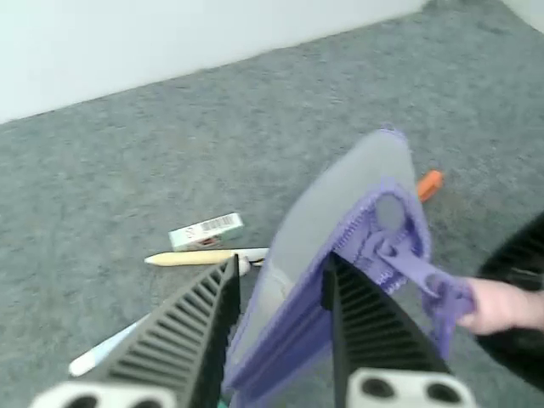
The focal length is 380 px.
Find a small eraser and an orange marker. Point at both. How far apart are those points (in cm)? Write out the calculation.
Small eraser: pixel (206, 234), depth: about 31.5 cm
Orange marker: pixel (429, 184), depth: about 36.8 cm
Offset across the image: about 20.9 cm
Depth offset = 36.8 - 31.5 = 5.3 cm
Distance = sqrt(offset across the image^2 + depth offset^2) = sqrt(20.9^2 + 5.3^2) = 21.6 cm
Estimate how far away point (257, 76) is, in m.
0.473
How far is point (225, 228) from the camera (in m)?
0.320
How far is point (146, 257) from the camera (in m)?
0.316
